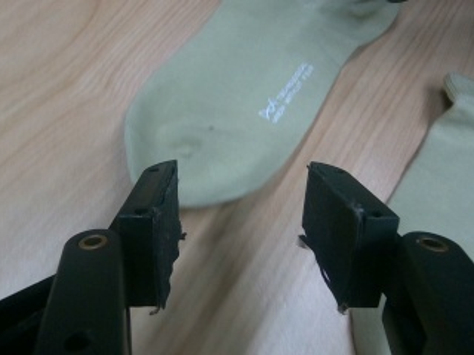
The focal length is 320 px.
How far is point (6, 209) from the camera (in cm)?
13.6
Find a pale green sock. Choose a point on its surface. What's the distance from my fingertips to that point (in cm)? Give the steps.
Where the fingertips would meet: pixel (240, 199), depth ≈ 11.4 cm
Pale green sock: pixel (221, 114), depth ≈ 16.2 cm
Forward = object depth − fingertip depth = 16.2 − 11.4 = 4.8 cm
Right of the fingertips ≈ -0.6 cm
Down from the fingertips ≈ -3.9 cm
Distance = √(forward² + right² + down²) = √(4.8² + (-0.6)² + (-3.9)²) = 6.2 cm
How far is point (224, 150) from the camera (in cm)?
15.2
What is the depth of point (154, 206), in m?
0.07
